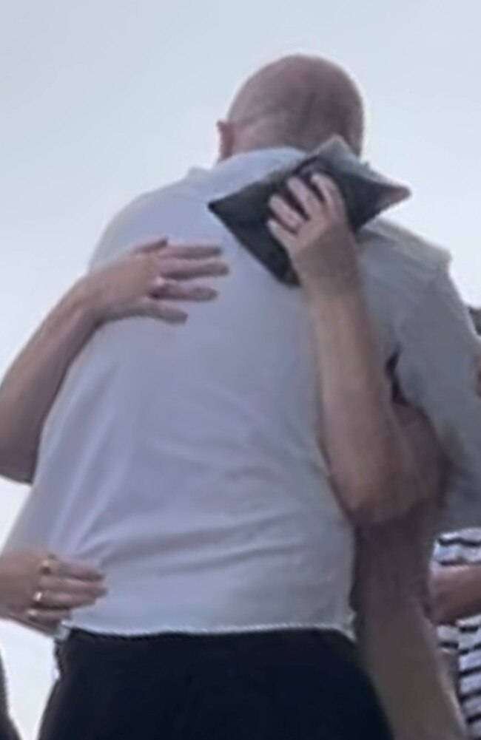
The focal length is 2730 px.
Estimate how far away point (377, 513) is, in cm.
280.6
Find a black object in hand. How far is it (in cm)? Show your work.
Position in the image: (320, 161)
Opposite edges: (229, 229), (381, 174)
Size in the image = √((381 − 229)² + (229 − 174)²) = 162 px
Real size ≈ 17.0 cm
Distance = focal length × real size / size in the image = 2730 × 17.0 / 162 = 286.5 cm
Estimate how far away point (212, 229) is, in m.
2.94
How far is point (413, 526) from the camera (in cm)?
291.0
